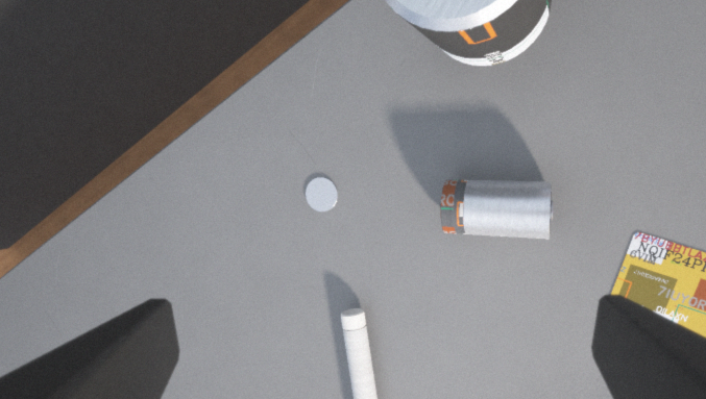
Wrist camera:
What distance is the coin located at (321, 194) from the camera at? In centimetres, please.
~35.5 centimetres

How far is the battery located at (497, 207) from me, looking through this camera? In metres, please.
~0.280 metres

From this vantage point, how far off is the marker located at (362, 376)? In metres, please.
~0.343 metres

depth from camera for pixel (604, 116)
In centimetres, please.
~28.3 centimetres

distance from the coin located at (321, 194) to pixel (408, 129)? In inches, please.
~3.0 inches

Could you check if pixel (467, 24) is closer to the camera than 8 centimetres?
No

